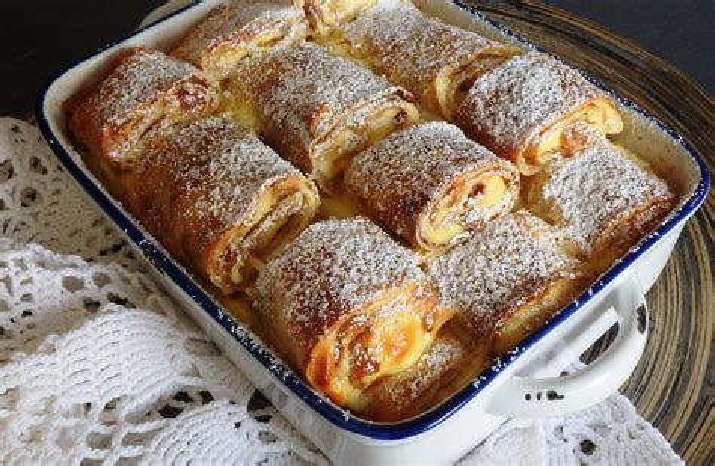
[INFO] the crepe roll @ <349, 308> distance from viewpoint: 0.605 meters
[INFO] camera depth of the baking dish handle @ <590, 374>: 0.592 meters
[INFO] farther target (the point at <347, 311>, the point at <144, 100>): the point at <144, 100>
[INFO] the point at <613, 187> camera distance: 0.670 meters
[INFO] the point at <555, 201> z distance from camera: 0.674 meters
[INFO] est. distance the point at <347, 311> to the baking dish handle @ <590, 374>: 0.099 meters
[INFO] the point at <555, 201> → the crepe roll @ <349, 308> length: 0.124 meters
